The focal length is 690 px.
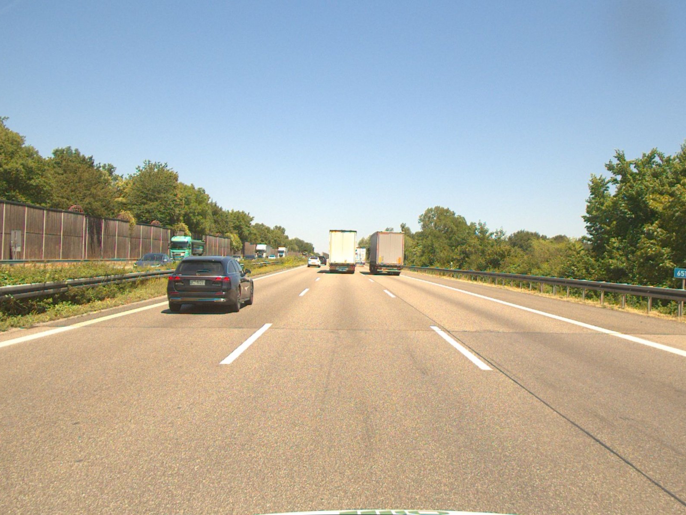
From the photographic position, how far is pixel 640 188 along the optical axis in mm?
33973

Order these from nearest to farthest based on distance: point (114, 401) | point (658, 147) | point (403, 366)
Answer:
point (114, 401) → point (403, 366) → point (658, 147)

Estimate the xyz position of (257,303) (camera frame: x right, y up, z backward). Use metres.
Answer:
(-2.72, -1.39, -22.02)

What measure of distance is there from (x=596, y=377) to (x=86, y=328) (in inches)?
394

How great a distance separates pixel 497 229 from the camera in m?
70.0

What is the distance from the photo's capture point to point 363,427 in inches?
248

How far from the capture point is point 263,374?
29.7 ft

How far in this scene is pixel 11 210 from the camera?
5993 centimetres

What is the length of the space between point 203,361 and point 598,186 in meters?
30.8

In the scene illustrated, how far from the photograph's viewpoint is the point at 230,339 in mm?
12685

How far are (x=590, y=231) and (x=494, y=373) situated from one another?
3383 cm

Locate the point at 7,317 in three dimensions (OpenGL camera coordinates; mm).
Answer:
(-6916, -1173, -14417)

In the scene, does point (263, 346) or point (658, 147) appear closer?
point (263, 346)

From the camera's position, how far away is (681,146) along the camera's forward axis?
3496 centimetres

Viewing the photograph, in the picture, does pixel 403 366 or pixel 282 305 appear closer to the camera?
pixel 403 366

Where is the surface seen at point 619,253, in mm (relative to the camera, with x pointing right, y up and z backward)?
(13816, 179, -34261)

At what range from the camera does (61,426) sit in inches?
245

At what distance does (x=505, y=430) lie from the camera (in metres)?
6.21

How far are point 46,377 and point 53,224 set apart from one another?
213 ft

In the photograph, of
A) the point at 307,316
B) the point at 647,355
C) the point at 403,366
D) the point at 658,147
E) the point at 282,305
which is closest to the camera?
the point at 403,366

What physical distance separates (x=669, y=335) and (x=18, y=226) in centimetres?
5887

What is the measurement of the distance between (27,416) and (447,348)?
7.02 m

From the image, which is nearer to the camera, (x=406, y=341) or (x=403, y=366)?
(x=403, y=366)
